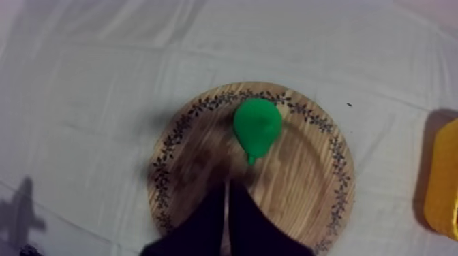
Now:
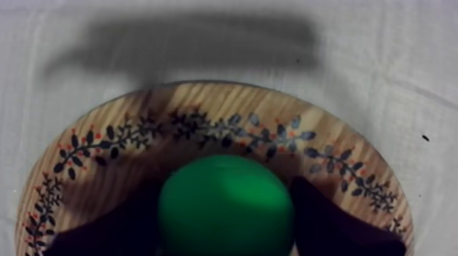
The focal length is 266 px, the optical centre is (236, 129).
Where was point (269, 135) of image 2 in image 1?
[272, 99]
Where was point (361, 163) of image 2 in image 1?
[310, 109]
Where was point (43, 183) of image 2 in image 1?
[180, 119]
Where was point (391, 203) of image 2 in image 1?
[329, 128]
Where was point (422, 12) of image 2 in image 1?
[343, 49]
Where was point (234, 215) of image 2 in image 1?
[260, 108]
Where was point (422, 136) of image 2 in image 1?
[347, 103]
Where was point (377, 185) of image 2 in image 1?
[320, 119]
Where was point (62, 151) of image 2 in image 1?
[192, 106]
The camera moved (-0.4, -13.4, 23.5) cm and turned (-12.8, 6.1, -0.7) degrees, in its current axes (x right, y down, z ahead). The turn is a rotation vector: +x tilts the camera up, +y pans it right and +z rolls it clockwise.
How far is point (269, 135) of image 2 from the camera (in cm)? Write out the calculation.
Same point in image 1: (272, 99)
Lens distortion: small
Corrected for the turn = (272, 99) rotated by (12.8, -6.1, 0.7) degrees = (245, 37)
Parallax in y = 37 - 135 = -98 px
Pixels from centre = 37 - 129 = -92 px
Depth = (focal length * move down - pixels from centre * move ahead) / parallax = (266 * (-13.4) - (-92) * 23.5) / (-98) = (-3564.4 - (-2162)) / (-98) = -1402.4 / (-98) = 14.3 cm
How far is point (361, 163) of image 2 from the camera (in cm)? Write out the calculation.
Same point in image 1: (310, 109)
Lens distortion: too large to triangulate
Estimated depth ~ 14.4 cm
